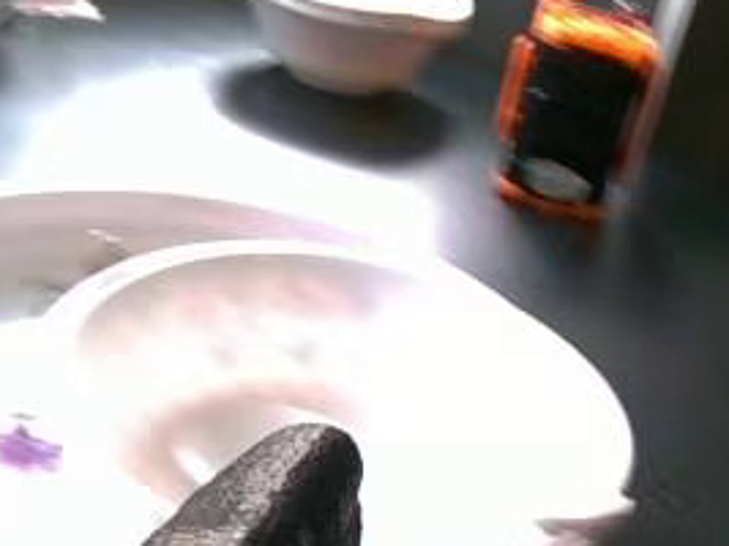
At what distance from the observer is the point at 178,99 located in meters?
0.587

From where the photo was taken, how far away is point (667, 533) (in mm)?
330

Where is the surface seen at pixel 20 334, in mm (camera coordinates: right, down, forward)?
(-102, 19, 347)

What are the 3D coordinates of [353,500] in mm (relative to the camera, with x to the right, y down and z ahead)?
(-1, 21, 101)

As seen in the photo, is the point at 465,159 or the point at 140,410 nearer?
the point at 140,410

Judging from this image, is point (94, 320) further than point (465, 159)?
No

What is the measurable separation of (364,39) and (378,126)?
0.150 feet

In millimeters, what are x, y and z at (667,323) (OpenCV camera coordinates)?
(129, 22, 464)

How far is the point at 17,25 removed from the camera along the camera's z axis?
63.6 centimetres

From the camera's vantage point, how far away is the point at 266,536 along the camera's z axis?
0.247 ft

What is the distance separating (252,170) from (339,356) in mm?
220

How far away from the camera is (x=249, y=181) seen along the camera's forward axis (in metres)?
0.513

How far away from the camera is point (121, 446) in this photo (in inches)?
10.11

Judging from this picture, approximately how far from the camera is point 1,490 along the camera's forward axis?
283 millimetres

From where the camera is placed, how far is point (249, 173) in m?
0.522

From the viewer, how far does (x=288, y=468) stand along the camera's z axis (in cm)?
8.7

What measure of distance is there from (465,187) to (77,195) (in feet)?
0.767

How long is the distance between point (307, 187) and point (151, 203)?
5.56 inches

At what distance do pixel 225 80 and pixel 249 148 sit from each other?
9.4 cm

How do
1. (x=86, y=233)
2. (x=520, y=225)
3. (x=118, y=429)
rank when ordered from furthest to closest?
(x=520, y=225)
(x=86, y=233)
(x=118, y=429)

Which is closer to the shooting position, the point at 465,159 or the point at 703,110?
the point at 465,159

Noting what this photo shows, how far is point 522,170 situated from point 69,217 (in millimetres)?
248

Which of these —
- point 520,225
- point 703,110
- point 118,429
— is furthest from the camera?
point 703,110
